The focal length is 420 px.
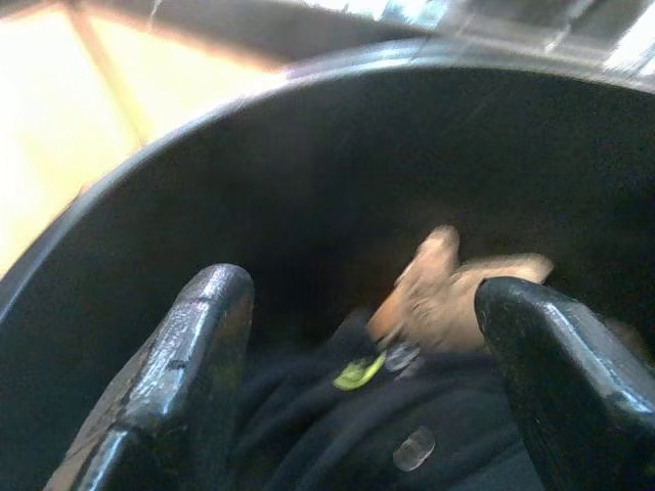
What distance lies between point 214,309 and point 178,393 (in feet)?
0.06

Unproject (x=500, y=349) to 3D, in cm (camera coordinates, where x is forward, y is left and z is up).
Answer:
(9.2, -3.8, -2.3)

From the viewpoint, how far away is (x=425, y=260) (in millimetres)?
246

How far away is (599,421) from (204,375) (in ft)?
0.20

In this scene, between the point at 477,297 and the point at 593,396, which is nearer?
the point at 593,396

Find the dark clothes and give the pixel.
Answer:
(338, 431)

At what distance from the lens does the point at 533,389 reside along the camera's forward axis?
8.2 cm

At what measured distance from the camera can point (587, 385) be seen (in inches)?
2.56

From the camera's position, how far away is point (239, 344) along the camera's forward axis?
0.08 m

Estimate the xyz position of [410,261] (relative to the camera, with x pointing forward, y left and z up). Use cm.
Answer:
(25.9, -4.9, -1.0)

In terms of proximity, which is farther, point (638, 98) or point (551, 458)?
point (638, 98)

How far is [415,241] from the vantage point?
0.25 metres

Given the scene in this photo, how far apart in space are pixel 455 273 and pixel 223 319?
0.642 ft

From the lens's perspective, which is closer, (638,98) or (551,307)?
(551,307)

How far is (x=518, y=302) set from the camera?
0.08m

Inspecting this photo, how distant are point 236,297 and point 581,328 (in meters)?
0.06

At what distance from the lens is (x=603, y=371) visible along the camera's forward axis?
0.06m

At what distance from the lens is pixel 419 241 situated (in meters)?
0.25
